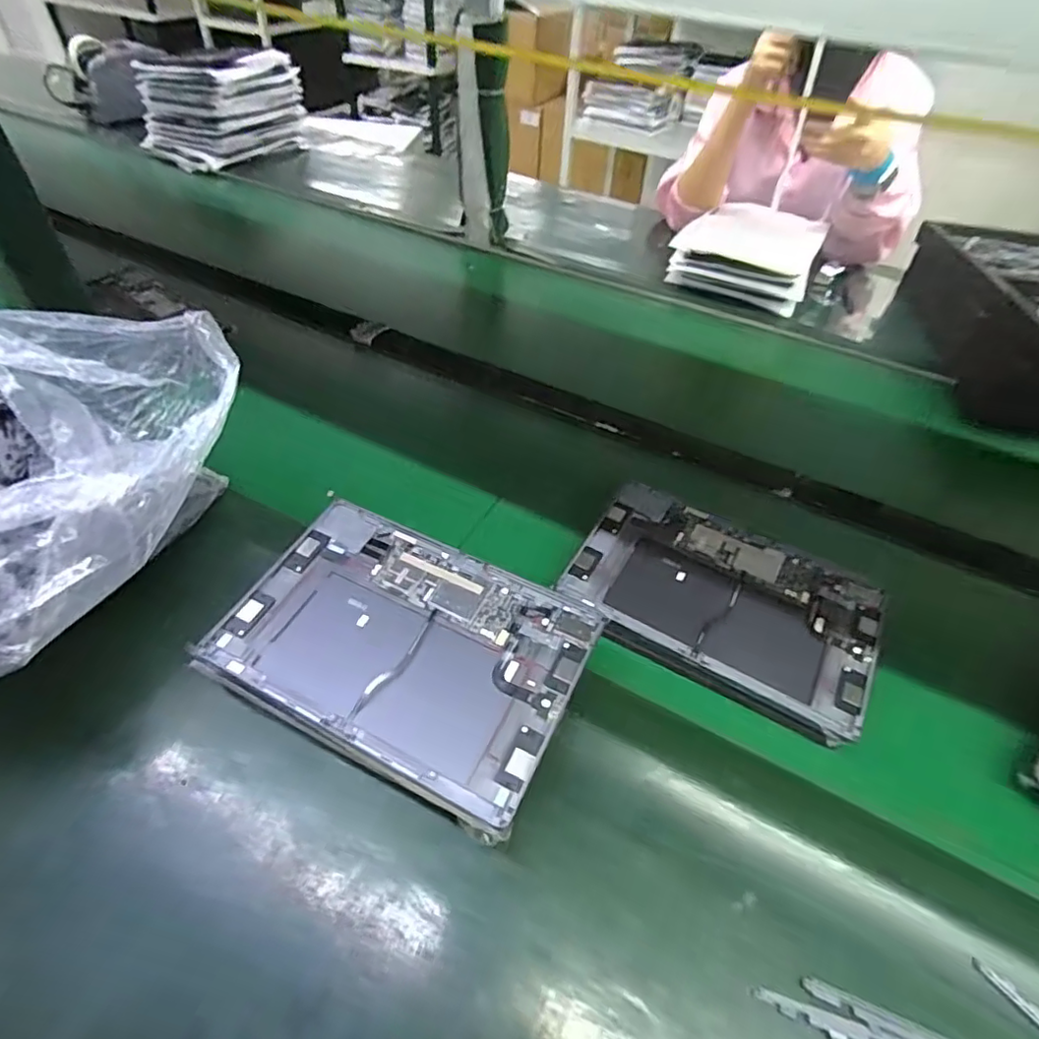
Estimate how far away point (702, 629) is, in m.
0.510
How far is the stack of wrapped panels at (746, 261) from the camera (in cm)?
98.6
